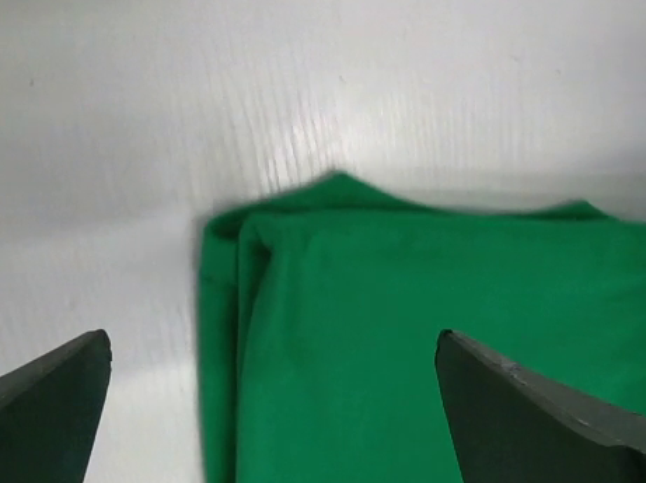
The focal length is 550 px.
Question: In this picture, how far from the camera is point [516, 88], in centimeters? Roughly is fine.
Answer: approximately 25 cm

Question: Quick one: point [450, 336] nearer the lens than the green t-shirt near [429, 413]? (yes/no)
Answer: yes

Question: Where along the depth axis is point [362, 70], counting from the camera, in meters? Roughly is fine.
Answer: approximately 0.23 m

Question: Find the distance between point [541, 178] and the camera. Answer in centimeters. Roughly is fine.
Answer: approximately 27 cm

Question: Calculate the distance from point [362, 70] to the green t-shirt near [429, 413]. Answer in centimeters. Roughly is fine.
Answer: approximately 16 cm

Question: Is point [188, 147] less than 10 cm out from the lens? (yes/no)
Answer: no

